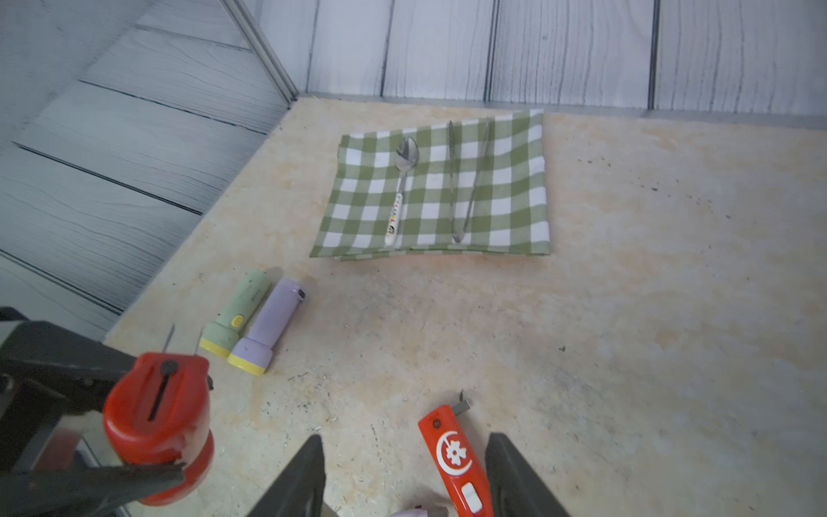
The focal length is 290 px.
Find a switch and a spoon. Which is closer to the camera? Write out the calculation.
Switch: pixel (466, 489), depth ≈ 23.1 cm
Spoon: pixel (406, 151), depth ≈ 43.0 cm
Compare the depths: 23.1 < 43.0
Closer: switch
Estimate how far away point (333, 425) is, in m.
0.319
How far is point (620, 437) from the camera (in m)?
0.243
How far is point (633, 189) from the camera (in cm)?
33.1
